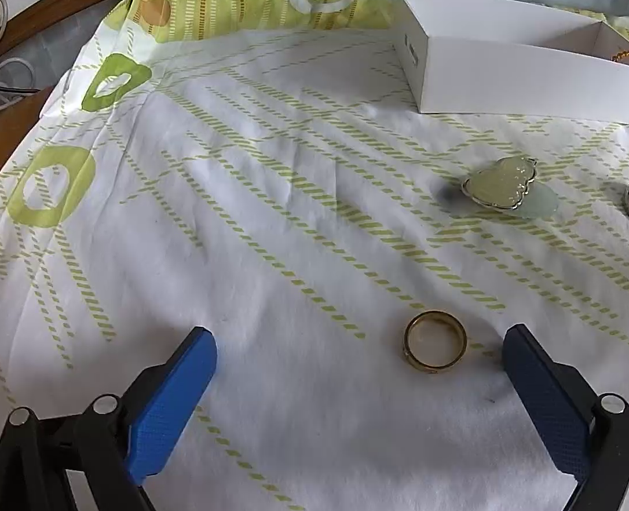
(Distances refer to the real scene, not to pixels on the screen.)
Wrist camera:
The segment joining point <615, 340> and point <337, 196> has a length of 132 millimetres.
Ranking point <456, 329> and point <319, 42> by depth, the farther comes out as point <319, 42>.
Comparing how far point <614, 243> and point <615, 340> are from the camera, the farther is point <614, 243>.
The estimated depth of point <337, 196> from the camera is 151 millimetres.
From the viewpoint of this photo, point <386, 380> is 108 millimetres away.
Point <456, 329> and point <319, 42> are 227 millimetres apart.
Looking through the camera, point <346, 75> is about 206 millimetres away.
